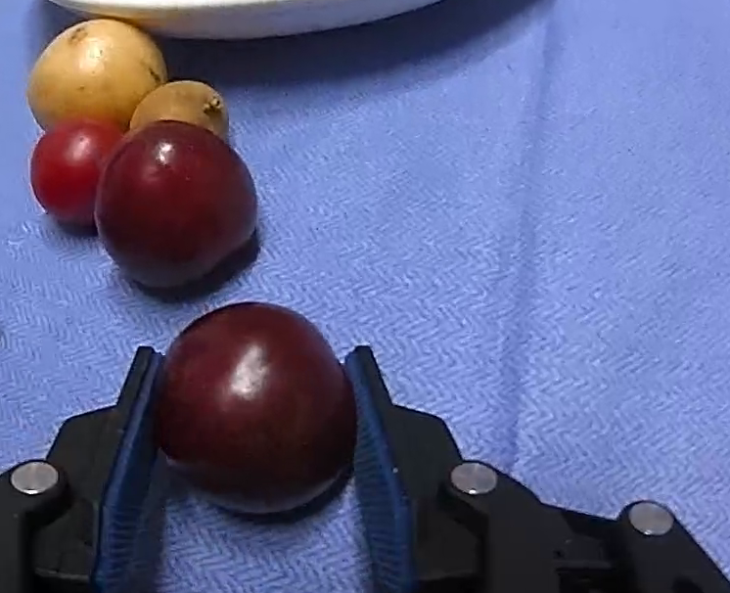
The camera is separated from the spot at pixel x=167, y=178 by 0.125 metres.
The camera is separated from the spot at pixel x=427, y=468 by 0.089 metres.
The straight-line distance between the spot at pixel x=205, y=391 and the spot at pixel x=691, y=5 is 0.231 metres.
Seen from the camera, the spot at pixel x=205, y=391 lies at a depth of 0.098 metres.
Looking through the camera, the spot at pixel x=496, y=6 is about 0.203 metres away.
